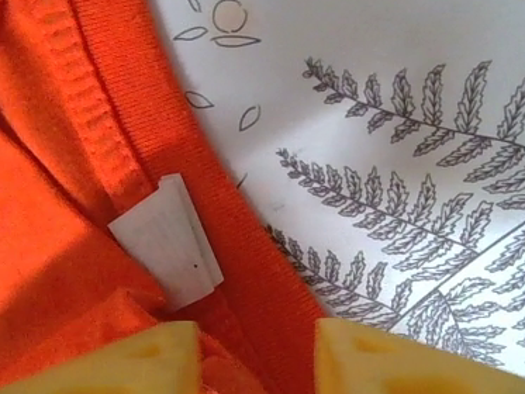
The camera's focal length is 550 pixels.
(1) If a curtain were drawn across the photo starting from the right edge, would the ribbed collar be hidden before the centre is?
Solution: no
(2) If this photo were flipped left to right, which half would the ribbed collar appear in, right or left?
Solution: right
